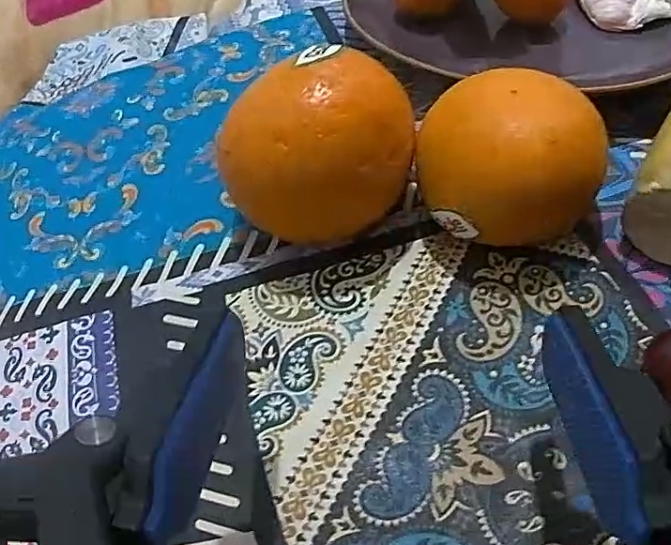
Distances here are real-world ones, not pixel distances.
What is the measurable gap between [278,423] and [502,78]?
124 mm

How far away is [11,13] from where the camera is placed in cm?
44.4

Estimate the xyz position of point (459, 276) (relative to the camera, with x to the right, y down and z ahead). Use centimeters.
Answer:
(3.9, 0.2, 18.1)

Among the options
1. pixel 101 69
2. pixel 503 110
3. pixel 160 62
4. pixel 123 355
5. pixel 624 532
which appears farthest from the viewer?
pixel 101 69

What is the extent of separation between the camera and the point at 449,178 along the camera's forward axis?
0.537 feet

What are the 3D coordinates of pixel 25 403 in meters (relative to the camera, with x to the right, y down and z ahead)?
(-0.104, 0.048, 0.171)

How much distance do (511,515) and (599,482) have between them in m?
0.057

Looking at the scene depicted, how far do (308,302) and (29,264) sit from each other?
11.8 centimetres

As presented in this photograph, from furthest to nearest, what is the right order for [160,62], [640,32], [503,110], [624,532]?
[160,62] → [640,32] → [503,110] → [624,532]

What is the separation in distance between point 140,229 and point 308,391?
96 millimetres

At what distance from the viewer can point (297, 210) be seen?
0.559 ft

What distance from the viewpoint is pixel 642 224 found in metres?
0.160

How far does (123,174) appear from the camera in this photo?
23.4 centimetres

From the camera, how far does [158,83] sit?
26.6cm

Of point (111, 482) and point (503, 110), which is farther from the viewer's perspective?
point (503, 110)

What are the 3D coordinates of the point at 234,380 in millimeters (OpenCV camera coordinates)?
(-21, 22, 115)

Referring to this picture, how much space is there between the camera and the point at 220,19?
16.93 inches

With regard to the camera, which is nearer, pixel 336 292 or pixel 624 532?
pixel 624 532

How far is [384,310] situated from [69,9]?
1.412 ft

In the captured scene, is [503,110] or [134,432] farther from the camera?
[503,110]

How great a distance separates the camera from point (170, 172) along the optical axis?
23.1 centimetres

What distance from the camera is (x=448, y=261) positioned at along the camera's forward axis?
0.184m

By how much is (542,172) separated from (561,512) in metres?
0.094
